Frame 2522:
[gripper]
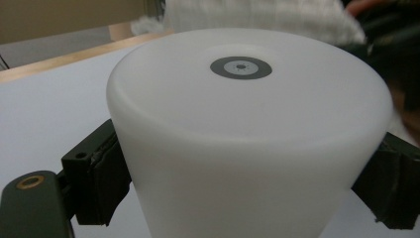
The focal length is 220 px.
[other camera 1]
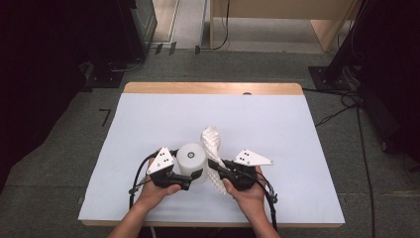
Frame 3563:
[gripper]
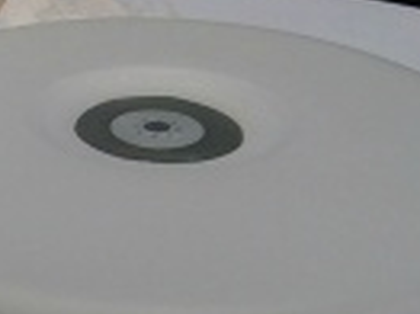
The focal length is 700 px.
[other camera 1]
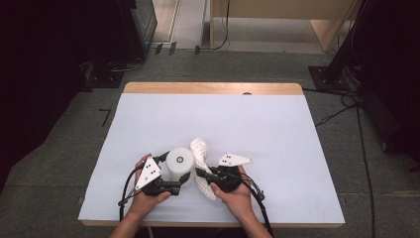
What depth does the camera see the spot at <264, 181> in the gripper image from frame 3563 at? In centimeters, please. 6.4 centimetres
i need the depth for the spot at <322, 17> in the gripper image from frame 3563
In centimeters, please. 53.7 centimetres
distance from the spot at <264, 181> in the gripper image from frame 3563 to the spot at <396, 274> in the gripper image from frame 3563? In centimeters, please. 1.4 centimetres
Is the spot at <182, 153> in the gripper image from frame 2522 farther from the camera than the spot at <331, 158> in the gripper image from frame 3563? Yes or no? no
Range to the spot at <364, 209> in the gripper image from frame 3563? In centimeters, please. 6.2 centimetres
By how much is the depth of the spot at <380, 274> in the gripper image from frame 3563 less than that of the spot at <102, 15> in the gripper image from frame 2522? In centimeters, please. 145.1 centimetres
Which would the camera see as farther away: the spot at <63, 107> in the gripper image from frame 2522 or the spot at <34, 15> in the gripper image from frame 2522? the spot at <34, 15> in the gripper image from frame 2522
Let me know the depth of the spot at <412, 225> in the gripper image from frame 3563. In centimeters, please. 6.1 centimetres
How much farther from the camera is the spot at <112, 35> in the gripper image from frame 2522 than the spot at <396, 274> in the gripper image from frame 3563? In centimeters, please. 192.2 centimetres
